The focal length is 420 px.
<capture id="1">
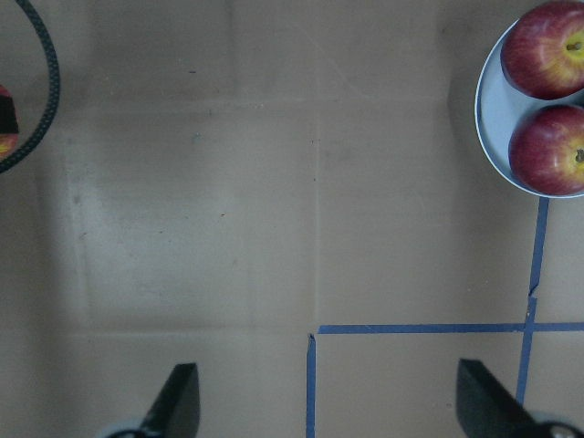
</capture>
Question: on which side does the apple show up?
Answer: right

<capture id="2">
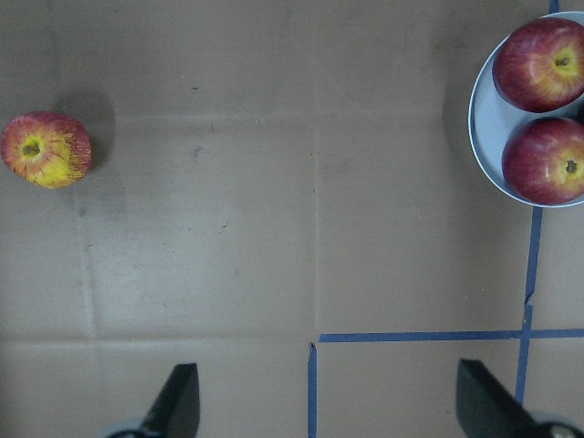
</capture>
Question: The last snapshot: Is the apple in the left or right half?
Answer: left

